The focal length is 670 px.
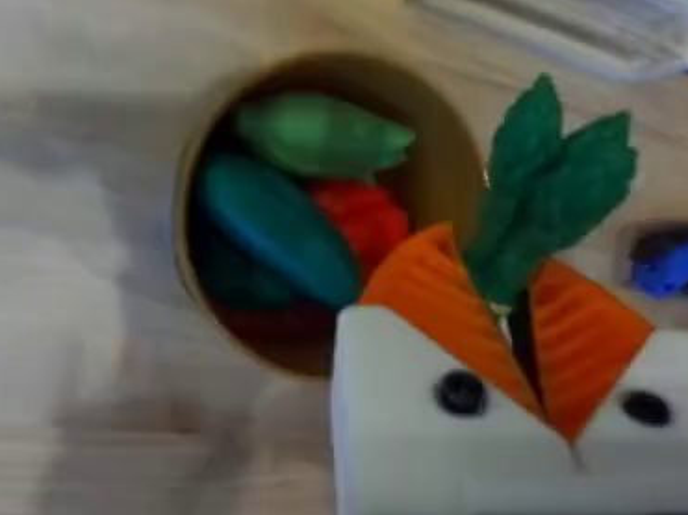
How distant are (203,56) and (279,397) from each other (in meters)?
0.18

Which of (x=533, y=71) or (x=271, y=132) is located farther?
(x=533, y=71)

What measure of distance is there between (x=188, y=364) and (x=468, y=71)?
0.24 metres

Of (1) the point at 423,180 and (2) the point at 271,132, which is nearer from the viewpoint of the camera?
(2) the point at 271,132

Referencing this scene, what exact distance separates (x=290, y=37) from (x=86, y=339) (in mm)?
189

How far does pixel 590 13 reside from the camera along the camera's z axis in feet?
1.34

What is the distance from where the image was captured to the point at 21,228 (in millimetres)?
307

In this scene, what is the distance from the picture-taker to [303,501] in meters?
0.38

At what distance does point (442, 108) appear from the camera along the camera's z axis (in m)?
0.29

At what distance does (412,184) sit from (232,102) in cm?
10.7

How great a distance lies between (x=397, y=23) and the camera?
0.39 metres

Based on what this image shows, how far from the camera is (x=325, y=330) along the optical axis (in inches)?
12.94

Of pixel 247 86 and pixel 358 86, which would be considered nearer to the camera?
pixel 247 86

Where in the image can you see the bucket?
(212,265)

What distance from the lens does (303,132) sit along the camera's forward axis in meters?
0.28

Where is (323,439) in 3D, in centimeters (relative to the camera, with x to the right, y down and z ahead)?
(-1.2, 10.1, 37.8)

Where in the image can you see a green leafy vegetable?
(553, 189)

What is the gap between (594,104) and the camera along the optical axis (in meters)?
0.45

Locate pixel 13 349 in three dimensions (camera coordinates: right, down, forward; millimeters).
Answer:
(-153, 42, 308)
